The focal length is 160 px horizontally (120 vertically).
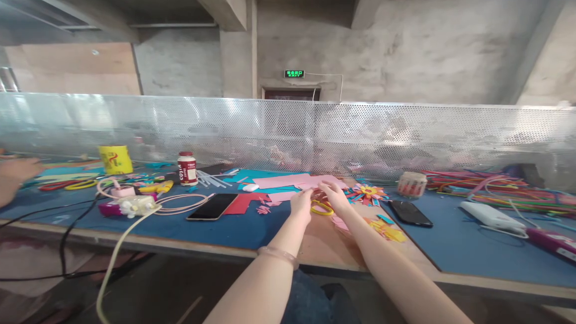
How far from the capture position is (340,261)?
0.273m

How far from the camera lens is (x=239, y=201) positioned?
0.497 meters

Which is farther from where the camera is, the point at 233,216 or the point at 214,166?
the point at 214,166

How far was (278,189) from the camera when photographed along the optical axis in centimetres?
61.4

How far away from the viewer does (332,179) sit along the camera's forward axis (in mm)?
722

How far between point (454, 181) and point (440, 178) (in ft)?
0.150

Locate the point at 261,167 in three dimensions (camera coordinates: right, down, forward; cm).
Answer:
(-15.6, 4.4, 93.2)

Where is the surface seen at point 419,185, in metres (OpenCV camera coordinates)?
(0.493, 0.117, 0.554)

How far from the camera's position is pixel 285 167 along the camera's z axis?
90.1 centimetres

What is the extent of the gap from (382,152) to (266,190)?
2.027ft

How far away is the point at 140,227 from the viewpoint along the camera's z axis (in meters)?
0.370

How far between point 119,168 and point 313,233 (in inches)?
37.72

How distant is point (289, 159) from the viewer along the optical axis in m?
0.877

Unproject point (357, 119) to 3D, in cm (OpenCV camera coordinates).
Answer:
(33.8, -27.1, 73.6)

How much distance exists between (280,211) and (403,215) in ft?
1.184

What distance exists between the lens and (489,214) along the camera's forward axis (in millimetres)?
398

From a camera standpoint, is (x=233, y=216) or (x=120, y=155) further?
(x=120, y=155)

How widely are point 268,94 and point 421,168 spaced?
2.737 m

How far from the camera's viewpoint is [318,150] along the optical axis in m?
0.817

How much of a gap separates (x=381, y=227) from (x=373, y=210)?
0.327 feet
